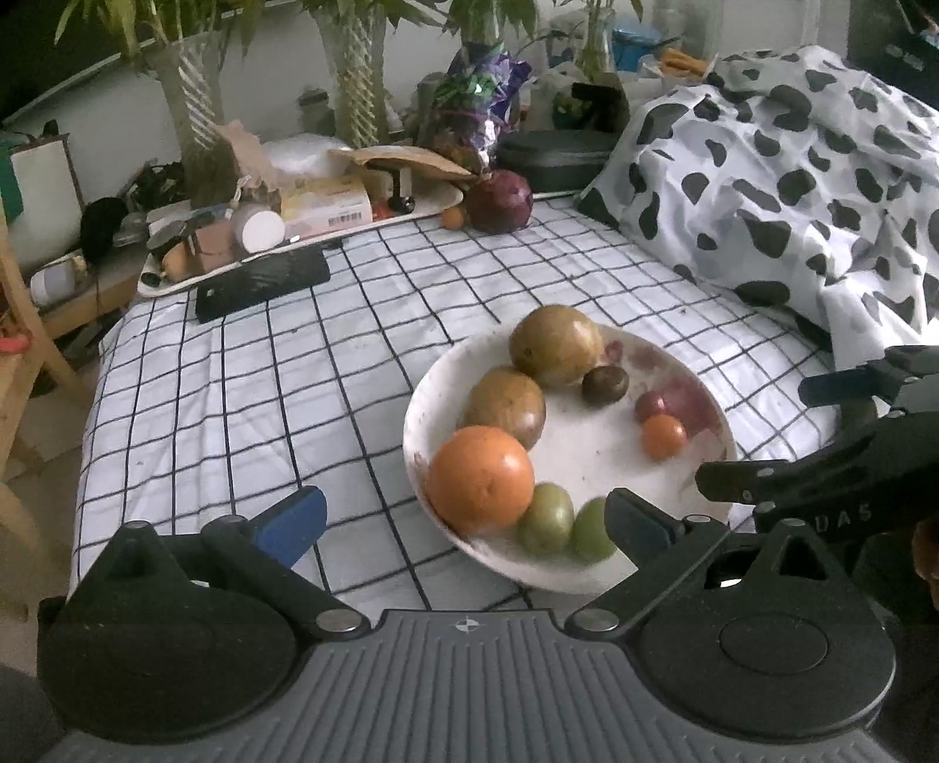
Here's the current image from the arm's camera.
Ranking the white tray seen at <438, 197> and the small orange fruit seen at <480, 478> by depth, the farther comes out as the white tray.
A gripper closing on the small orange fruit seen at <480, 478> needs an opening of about 2.0 inches.
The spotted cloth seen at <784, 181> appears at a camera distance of 17.2 inches.
